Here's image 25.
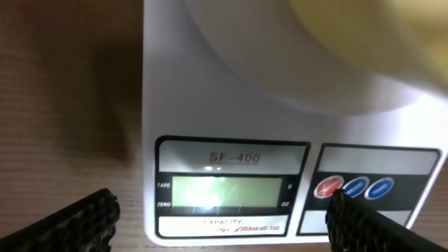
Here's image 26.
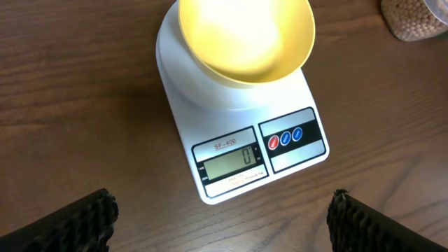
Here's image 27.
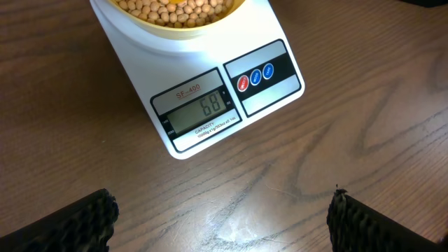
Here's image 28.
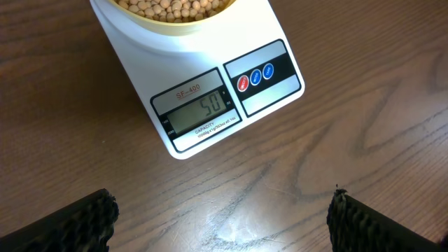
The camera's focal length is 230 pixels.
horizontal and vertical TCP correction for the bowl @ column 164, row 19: Left: 0.044 meters; up: 0.069 meters
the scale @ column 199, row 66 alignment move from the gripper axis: Left: 0.023 meters; up: 0.030 meters
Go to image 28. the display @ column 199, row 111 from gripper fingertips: 0.121 meters
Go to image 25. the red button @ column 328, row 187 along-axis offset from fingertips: 0.018 meters
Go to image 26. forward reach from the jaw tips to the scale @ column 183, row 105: 0.141 meters
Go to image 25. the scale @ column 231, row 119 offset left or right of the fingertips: Right: 0.003 meters
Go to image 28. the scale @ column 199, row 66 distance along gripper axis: 0.135 meters
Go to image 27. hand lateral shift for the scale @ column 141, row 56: Left: 0.071 meters
